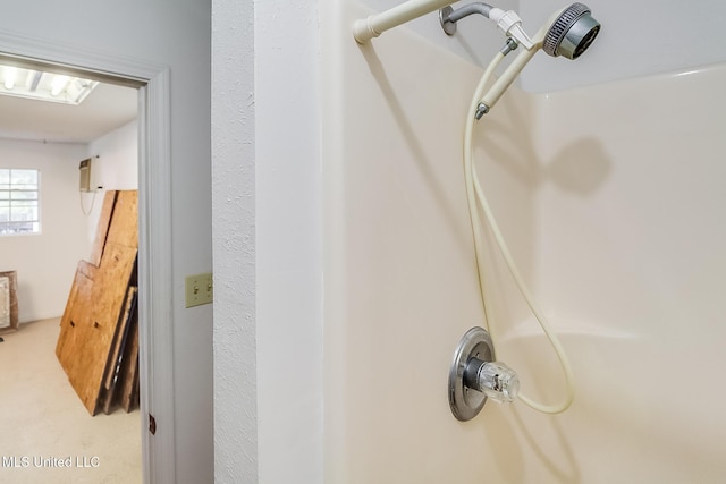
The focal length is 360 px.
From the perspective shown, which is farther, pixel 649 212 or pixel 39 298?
pixel 39 298

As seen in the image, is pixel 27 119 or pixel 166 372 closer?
pixel 166 372

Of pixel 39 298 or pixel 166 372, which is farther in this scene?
pixel 39 298

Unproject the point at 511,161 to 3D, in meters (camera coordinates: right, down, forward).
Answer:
(0.39, -0.21, 0.96)

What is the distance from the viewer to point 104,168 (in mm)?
3848

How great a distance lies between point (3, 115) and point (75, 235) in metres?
1.80

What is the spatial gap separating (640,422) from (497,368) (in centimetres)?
48

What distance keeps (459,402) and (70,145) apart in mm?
5388

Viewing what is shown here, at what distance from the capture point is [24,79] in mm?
2312

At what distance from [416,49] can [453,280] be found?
44 centimetres

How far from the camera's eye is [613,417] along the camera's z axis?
908 mm

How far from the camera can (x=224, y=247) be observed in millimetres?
496

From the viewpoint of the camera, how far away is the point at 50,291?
14.1 feet

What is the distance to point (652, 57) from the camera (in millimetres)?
944

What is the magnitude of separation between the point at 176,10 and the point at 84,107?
2254mm

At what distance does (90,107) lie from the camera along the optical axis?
2.80 m

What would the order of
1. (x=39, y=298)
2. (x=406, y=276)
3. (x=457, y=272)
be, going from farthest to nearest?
1. (x=39, y=298)
2. (x=457, y=272)
3. (x=406, y=276)

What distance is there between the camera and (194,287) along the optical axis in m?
1.25

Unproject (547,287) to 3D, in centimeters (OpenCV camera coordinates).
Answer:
(56, 14, 108)

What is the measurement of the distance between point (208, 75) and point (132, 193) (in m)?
2.10

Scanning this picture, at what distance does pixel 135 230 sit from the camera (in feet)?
8.62

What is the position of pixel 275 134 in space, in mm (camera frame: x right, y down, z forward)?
(-113, -139, 464)

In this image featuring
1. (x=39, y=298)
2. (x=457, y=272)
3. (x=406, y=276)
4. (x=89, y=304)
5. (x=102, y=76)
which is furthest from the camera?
(x=39, y=298)
